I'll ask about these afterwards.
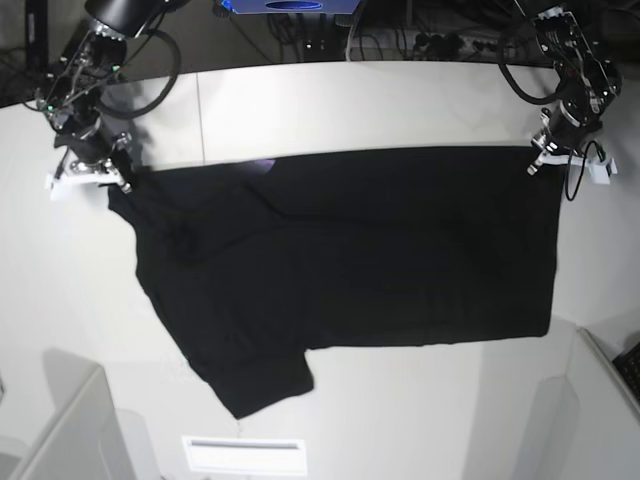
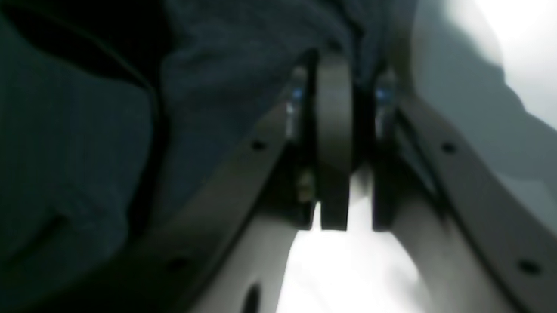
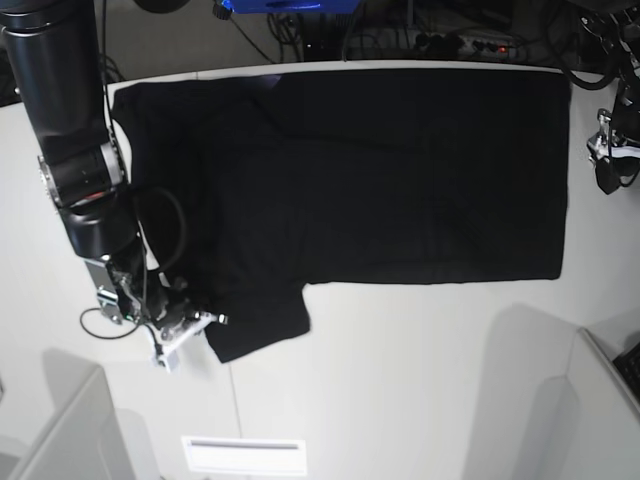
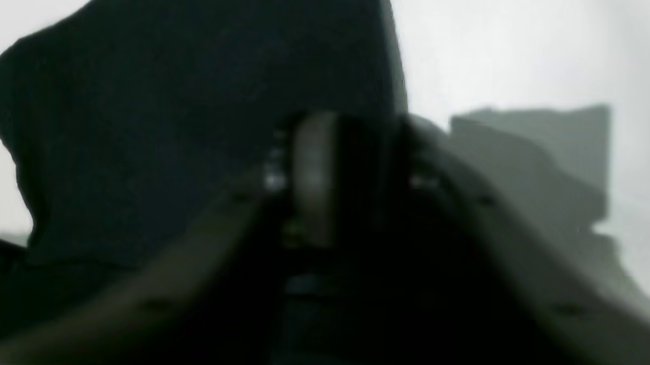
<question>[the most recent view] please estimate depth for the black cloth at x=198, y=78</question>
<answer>About 14.3 cm.</answer>
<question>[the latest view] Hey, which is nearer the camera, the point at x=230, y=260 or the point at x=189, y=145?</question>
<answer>The point at x=230, y=260.</answer>
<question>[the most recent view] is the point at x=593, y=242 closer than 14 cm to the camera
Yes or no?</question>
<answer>Yes.</answer>
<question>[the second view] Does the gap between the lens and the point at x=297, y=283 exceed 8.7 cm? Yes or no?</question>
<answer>Yes.</answer>
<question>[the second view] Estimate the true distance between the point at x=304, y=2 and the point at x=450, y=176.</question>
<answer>About 8.3 cm.</answer>
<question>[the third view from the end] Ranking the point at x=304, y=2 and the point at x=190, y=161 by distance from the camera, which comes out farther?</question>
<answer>The point at x=190, y=161.</answer>
